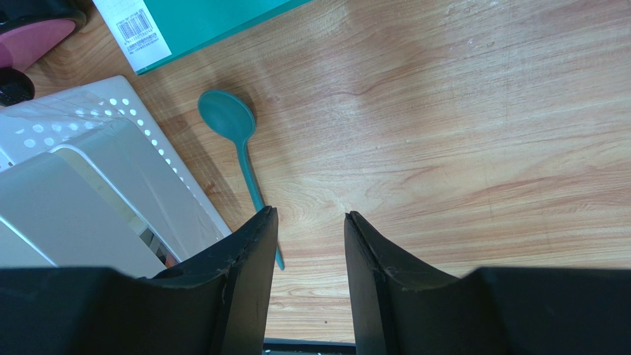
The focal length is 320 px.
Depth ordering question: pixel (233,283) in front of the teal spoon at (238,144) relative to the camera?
Yes

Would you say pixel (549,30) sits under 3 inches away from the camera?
No

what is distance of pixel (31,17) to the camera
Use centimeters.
Roughly 19.1 centimeters

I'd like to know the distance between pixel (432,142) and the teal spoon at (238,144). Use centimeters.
Roughly 13.8 centimeters

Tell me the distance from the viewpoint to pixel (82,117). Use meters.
Roughly 0.200 meters

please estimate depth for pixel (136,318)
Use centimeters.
Roughly 4.0 centimeters

